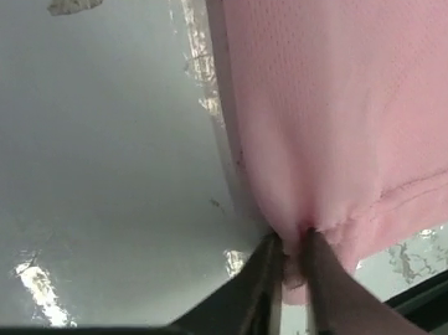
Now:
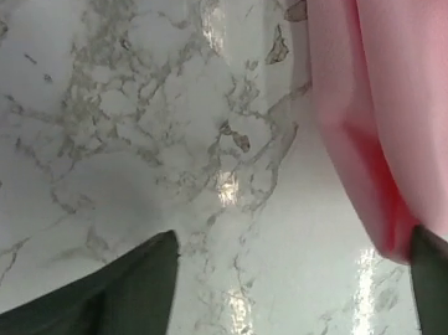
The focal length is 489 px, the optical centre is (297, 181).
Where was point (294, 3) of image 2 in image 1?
moved
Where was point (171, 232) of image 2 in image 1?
moved
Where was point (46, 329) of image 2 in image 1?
on the gripper
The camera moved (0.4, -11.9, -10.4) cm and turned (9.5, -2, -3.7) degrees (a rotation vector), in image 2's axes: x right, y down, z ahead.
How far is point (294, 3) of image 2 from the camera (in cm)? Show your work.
In image 1: it moved, so can't triangulate
Depth ≈ 14.4 cm
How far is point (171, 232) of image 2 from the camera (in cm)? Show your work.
In image 1: it moved, so can't triangulate
Depth ≈ 14.2 cm
